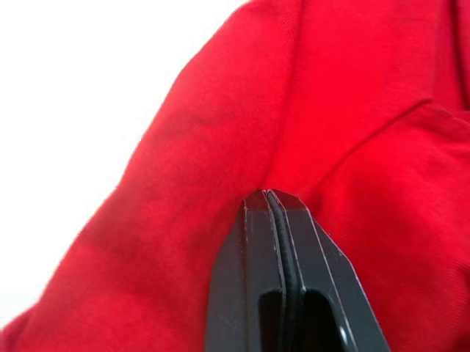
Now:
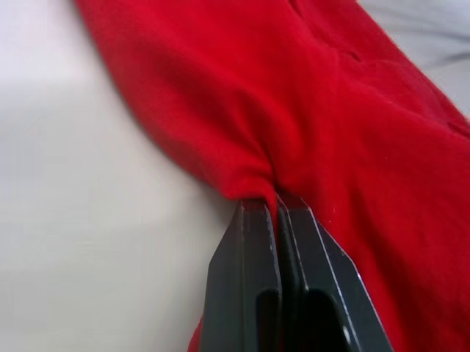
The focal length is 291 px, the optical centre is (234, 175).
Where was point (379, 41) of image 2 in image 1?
out of view
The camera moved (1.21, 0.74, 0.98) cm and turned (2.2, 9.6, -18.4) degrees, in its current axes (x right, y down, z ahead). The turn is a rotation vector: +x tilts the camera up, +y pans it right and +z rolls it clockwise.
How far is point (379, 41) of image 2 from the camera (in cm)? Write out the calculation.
In image 1: out of view, so can't triangulate
Depth ≈ 15.6 cm
